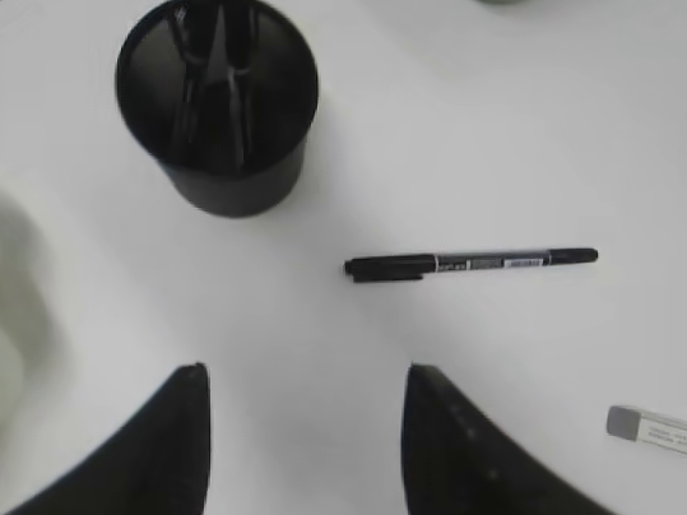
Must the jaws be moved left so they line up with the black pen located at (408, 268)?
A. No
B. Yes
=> A
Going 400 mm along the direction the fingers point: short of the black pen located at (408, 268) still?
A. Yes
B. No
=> B
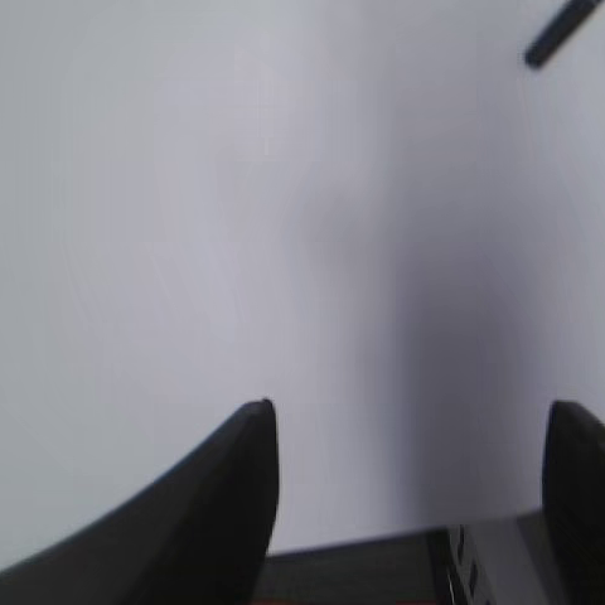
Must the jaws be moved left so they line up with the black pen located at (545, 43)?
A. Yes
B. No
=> B
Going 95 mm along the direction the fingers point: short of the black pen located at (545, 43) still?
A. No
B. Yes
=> B
